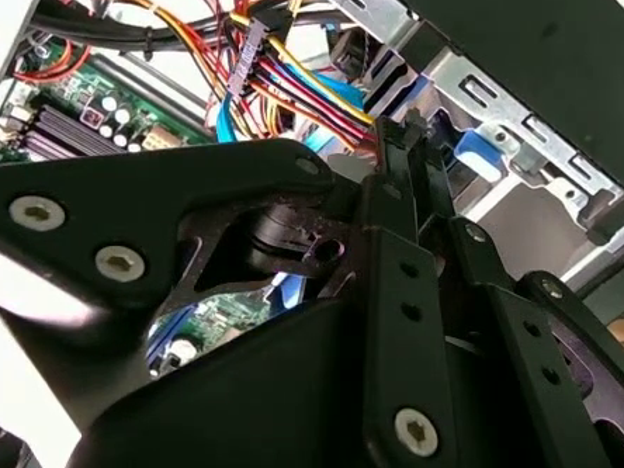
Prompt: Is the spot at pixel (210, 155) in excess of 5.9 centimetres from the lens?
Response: Yes.

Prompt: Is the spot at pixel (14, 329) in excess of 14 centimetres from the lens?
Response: No.

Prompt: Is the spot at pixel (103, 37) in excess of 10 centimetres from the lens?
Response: Yes.

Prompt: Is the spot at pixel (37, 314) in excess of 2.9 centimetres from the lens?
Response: Yes.

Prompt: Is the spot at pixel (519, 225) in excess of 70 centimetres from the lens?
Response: No.

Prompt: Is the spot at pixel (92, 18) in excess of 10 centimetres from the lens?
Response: Yes.

